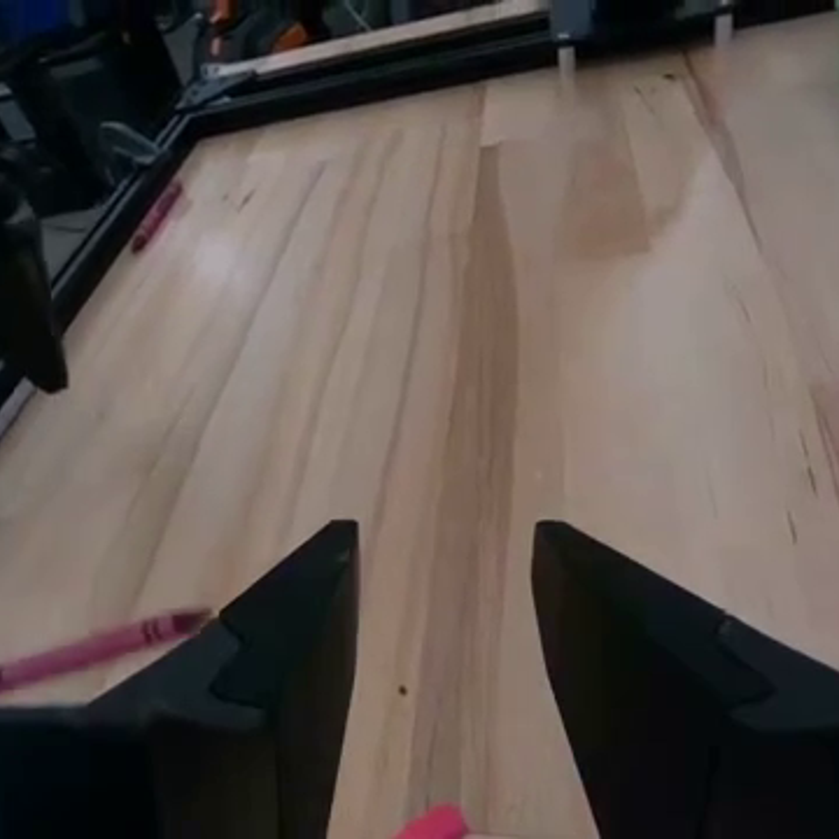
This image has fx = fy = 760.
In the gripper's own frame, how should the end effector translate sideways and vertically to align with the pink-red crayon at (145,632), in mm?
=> left: 102 mm; down: 112 mm
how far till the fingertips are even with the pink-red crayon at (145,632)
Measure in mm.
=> 139 mm
